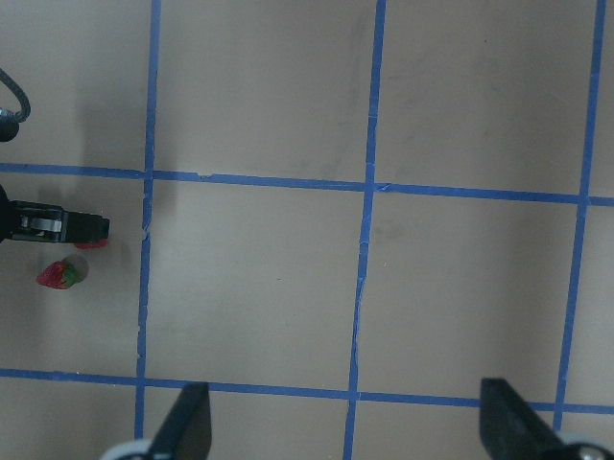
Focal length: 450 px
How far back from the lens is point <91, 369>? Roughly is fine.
506mm.
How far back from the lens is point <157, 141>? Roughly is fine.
487mm.
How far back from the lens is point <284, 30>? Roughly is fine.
477mm.
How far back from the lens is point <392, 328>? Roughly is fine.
500mm.
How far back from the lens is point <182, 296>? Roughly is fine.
499mm.
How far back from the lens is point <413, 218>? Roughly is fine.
491mm.
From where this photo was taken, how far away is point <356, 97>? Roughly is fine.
481mm.
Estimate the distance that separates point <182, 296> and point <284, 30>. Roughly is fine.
312mm.
